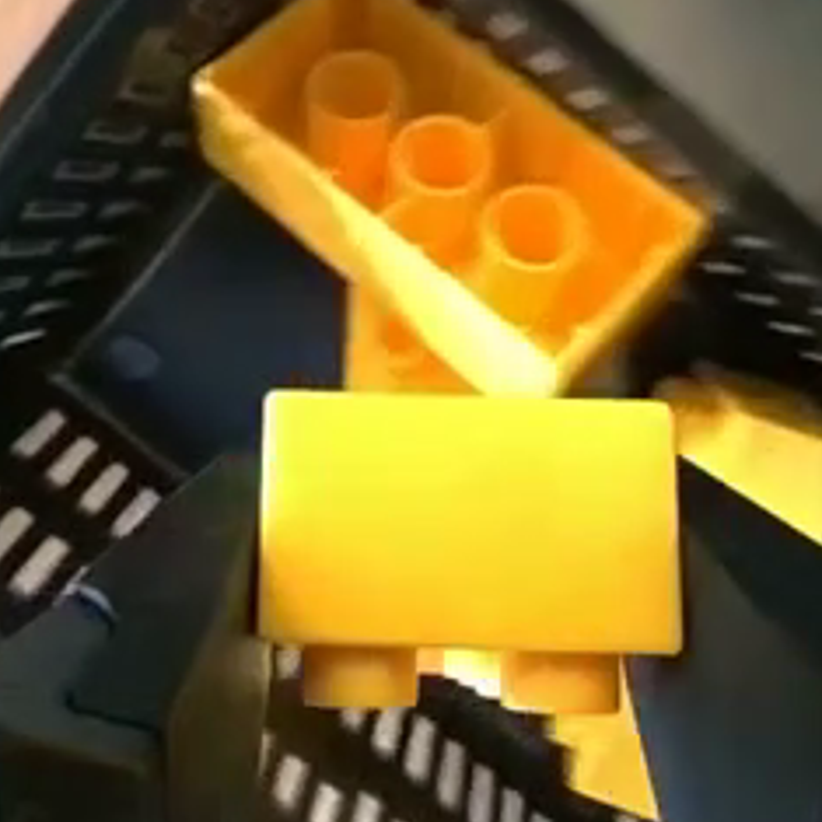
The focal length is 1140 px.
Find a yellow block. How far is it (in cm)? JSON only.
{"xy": [554, 271], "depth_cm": 14.5}
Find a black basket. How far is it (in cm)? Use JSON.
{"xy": [96, 320], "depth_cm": 19.3}
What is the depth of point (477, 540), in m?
0.089
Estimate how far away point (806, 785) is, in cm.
6.3
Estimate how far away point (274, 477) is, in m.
0.091
